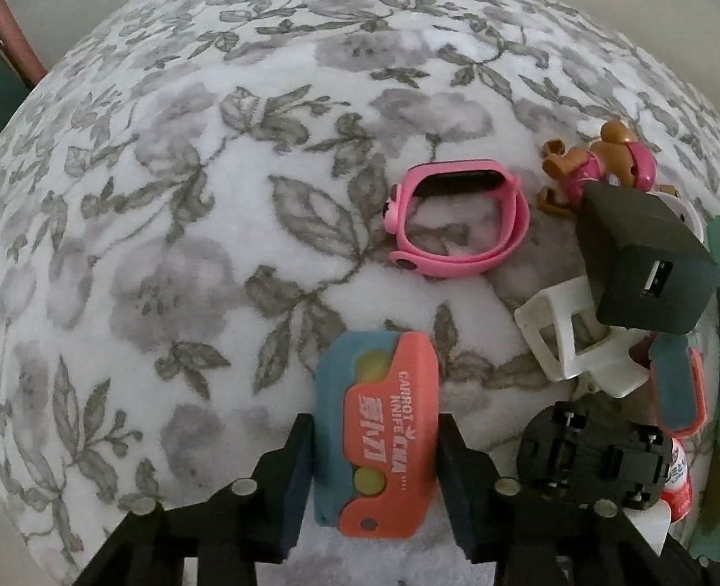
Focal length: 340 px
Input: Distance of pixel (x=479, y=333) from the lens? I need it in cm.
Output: Its depth is about 13.1 centimetres.
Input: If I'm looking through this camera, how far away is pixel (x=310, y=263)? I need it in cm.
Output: Approximately 14.2 centimetres.
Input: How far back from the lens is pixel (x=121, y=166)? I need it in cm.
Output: 17.1 centimetres from the camera.
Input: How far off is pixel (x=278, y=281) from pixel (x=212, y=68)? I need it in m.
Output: My estimate is 0.190 metres.
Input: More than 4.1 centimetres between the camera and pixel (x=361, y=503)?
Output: Yes.
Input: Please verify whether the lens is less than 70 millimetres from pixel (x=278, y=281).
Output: No.
